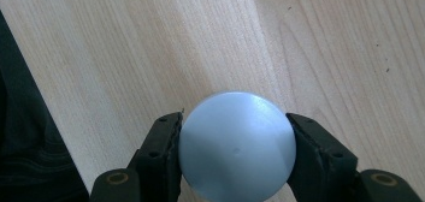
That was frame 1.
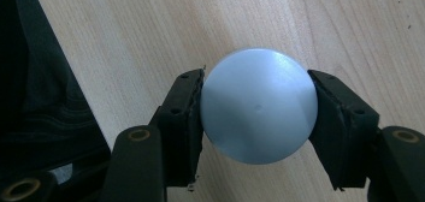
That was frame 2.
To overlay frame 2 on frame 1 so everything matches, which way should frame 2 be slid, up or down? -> down
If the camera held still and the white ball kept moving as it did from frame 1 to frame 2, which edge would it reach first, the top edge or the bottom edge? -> the top edge
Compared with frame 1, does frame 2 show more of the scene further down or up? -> down
